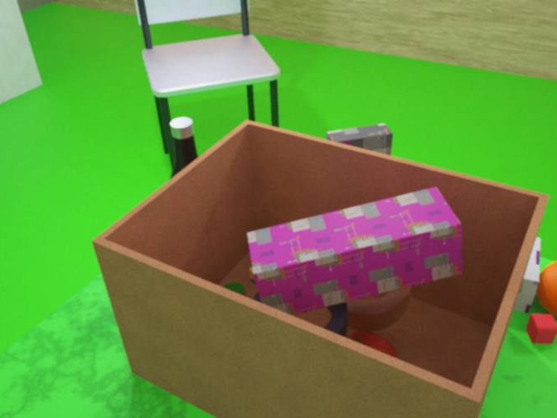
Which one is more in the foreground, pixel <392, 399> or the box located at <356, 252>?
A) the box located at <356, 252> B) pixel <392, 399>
B) pixel <392, 399>
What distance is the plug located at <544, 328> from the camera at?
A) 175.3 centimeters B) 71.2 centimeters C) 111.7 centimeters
B) 71.2 centimeters
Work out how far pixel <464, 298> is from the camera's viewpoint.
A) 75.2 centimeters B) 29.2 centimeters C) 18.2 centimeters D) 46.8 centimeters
A) 75.2 centimeters
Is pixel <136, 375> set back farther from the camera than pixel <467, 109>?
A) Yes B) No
B) No
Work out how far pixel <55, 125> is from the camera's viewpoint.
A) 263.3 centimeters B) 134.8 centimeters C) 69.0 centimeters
A) 263.3 centimeters
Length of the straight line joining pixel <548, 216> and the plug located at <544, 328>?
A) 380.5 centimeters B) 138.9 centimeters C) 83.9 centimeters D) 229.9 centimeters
B) 138.9 centimeters
